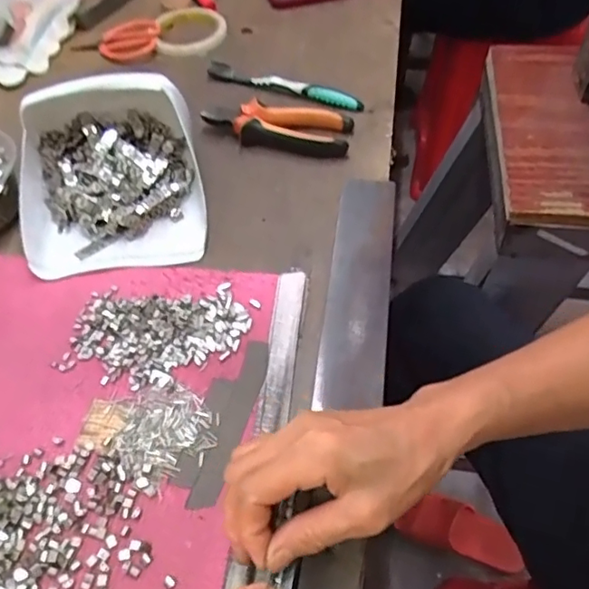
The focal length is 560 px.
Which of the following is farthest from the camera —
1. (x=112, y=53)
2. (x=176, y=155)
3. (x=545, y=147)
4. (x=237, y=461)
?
(x=112, y=53)

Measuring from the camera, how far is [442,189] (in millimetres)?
869

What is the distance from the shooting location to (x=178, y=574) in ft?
1.08

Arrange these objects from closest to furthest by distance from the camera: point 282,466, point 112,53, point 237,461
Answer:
point 282,466 < point 237,461 < point 112,53

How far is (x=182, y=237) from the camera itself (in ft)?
1.63

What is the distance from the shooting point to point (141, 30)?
0.70 metres

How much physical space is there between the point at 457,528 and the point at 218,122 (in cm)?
78.2

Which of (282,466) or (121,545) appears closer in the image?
(282,466)

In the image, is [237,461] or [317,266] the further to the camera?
[317,266]

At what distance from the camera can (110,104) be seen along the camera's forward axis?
0.55 metres

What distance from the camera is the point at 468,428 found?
0.31m

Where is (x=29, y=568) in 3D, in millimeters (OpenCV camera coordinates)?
(-156, 161, 335)

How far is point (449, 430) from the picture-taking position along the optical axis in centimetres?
30.5

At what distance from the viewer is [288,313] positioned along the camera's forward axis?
0.43 m

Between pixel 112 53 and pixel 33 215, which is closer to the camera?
pixel 33 215

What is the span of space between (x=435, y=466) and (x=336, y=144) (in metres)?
0.34

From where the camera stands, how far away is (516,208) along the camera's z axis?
21.92 inches

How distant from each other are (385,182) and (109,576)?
37.7 centimetres

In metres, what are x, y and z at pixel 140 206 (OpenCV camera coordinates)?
(-0.136, -0.078, 0.500)

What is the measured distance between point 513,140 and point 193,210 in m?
0.36

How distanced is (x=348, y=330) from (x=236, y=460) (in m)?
0.15

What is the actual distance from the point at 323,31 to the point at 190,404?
0.50 metres

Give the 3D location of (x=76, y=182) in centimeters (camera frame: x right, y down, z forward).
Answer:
(-19.4, -9.9, 50.2)
